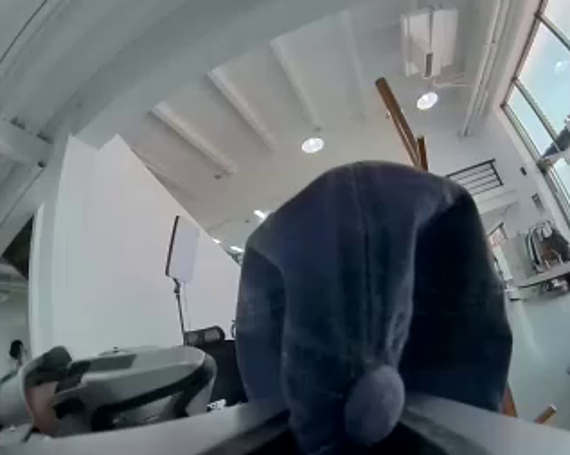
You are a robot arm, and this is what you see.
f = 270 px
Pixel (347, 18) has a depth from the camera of 15.1 feet.
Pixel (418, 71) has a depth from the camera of 16.7 feet.
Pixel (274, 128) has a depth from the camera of 24.5 feet.
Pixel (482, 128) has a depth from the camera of 19.0 feet.
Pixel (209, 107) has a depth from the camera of 21.8 feet.
